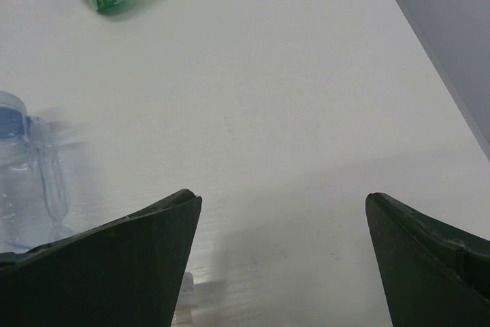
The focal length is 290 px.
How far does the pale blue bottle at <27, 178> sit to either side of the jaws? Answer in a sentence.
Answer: To line the gripper up with the pale blue bottle at <27, 178>, it needs to move 18.5 cm left.
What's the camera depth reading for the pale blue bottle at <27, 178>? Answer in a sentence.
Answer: Along the camera's viewing axis, the pale blue bottle at <27, 178> is 21.0 cm out.
